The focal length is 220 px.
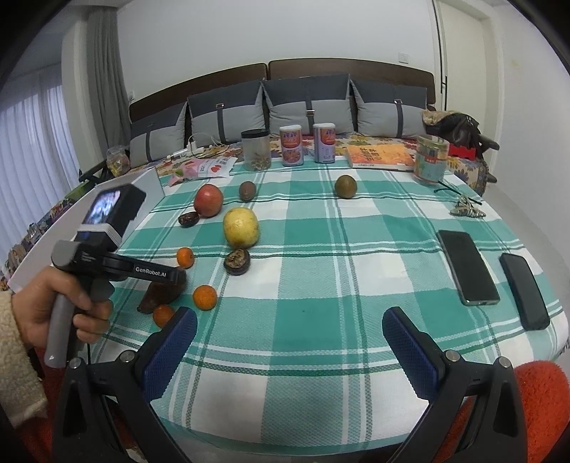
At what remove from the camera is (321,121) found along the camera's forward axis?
1217 millimetres

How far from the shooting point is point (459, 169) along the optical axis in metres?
0.88

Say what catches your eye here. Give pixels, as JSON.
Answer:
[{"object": "curtains", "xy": [31, 142]}]

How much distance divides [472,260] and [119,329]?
548 mm

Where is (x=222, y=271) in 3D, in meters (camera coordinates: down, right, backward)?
(0.038, -0.097, -0.311)

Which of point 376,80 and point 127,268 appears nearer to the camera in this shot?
point 127,268

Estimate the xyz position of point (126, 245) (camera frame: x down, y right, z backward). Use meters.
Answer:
(0.001, -0.360, -0.393)

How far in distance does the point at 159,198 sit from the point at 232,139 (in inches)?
37.23

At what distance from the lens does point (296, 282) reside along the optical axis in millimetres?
284

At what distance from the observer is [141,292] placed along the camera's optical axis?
286 millimetres

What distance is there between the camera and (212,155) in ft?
3.70

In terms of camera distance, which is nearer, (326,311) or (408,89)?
(326,311)

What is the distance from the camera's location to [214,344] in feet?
0.72

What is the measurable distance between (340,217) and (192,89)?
5.347 ft

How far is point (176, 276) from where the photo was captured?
0.731ft

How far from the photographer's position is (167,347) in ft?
0.24

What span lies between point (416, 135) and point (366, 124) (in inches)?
14.02

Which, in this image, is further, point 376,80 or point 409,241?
point 376,80
